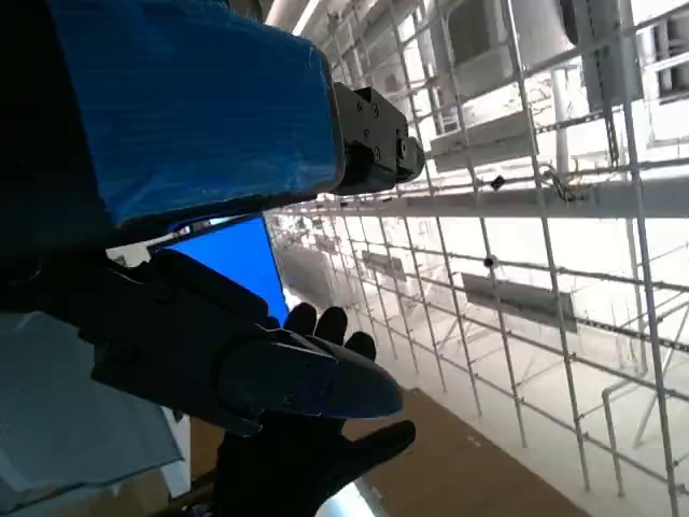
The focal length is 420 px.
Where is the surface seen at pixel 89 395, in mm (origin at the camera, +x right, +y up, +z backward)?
(-595, -317, -984)

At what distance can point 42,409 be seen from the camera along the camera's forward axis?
942 millimetres

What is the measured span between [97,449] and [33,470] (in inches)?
4.98

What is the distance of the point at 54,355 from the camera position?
938 millimetres

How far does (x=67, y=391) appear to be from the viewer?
96.0 cm

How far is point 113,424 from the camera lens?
1019 millimetres

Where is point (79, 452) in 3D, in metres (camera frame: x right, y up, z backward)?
(-0.627, -0.455, -0.993)

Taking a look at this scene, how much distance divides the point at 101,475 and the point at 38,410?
9.06 inches

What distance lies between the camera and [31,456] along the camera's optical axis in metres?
0.947

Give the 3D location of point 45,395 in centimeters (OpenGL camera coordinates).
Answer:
(-66.9, -30.3, -94.1)

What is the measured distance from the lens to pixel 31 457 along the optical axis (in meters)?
0.947

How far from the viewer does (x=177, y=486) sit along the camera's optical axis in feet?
4.154

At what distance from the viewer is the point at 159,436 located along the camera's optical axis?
108.2 cm

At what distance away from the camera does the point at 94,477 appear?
1022mm
